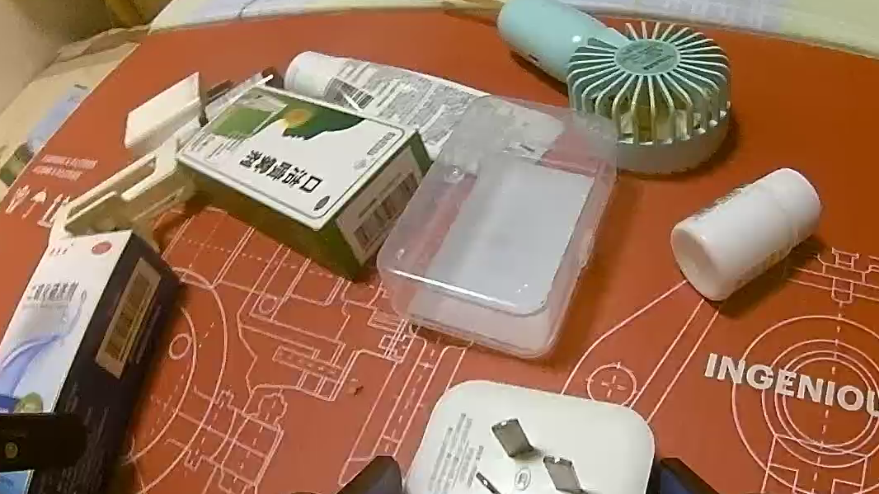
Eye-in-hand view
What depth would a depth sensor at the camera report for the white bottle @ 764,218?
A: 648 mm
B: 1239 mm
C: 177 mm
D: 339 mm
C

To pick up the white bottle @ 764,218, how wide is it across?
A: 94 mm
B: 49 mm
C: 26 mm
C

